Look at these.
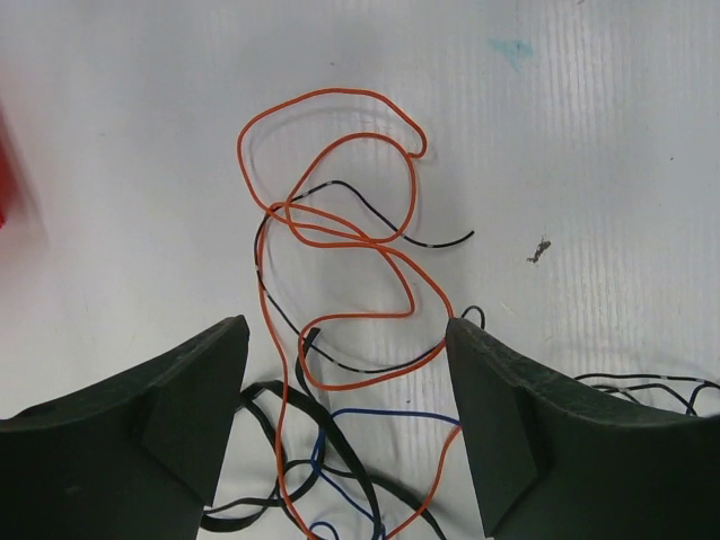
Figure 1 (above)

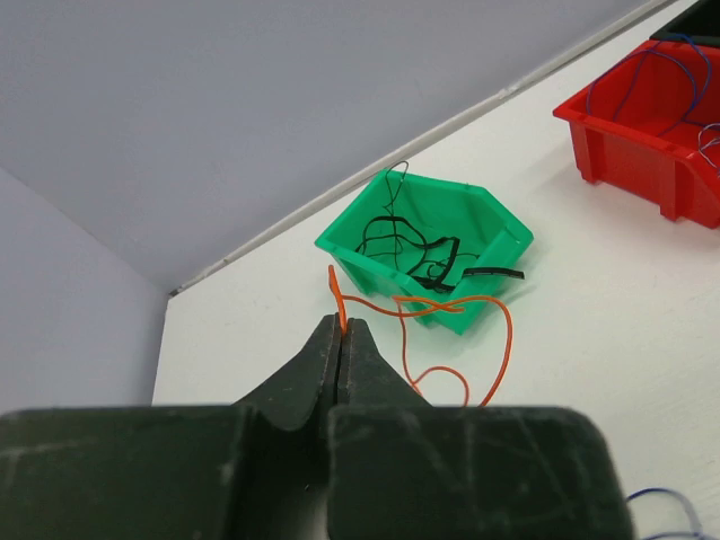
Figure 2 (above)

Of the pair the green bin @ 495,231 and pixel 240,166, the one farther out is pixel 240,166.
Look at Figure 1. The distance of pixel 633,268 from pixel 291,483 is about 7.7 in.
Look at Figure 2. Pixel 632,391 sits 12.1 in from the camera.
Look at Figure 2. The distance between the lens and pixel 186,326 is 25.1 in.
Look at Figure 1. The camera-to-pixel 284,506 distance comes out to 9.0 in.
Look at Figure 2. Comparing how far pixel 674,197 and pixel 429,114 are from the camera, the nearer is pixel 674,197.
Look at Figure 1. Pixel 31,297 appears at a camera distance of 10.2 in.
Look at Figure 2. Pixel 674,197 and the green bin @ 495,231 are 5.6 in apart.
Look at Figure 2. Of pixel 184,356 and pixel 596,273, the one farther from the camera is pixel 184,356.
